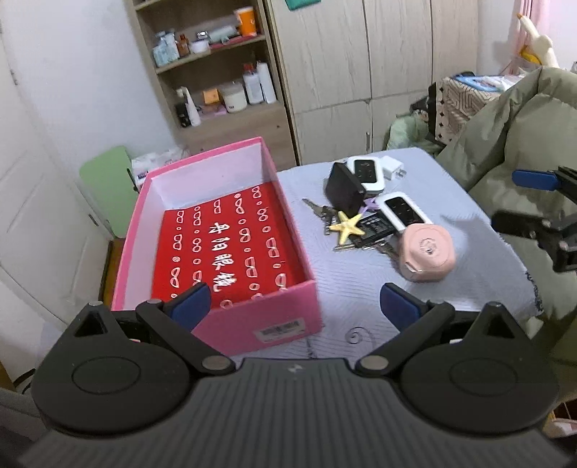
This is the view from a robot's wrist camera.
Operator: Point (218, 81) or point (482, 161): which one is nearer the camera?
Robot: point (482, 161)
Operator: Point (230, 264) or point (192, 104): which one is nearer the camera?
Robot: point (230, 264)
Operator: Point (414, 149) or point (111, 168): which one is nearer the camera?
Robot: point (414, 149)
